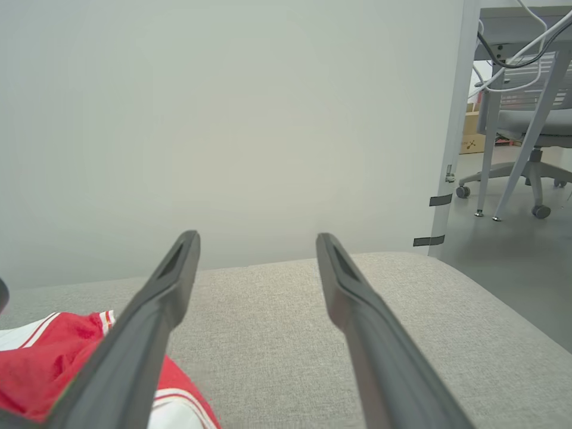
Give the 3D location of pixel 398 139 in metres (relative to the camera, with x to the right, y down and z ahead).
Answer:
(0.210, -0.143, 0.583)

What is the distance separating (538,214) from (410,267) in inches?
54.21

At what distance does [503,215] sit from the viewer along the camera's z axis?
147.5 centimetres

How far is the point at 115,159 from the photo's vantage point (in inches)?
21.63

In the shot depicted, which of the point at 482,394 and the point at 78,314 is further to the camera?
the point at 78,314

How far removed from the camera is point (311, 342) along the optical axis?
30.5 centimetres

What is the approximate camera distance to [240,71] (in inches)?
20.08

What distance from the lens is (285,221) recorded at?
2.071 feet

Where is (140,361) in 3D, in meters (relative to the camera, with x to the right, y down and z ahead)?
(-0.032, 0.033, 0.061)

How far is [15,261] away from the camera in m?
0.619

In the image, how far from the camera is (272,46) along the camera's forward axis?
49.9 cm

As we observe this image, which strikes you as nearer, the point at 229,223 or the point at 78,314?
the point at 78,314

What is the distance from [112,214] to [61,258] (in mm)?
190

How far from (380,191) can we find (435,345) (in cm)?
36.4

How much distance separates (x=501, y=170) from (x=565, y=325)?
1036 mm

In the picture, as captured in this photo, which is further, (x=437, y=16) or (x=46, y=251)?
(x=46, y=251)

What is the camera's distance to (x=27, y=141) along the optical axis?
51.9cm
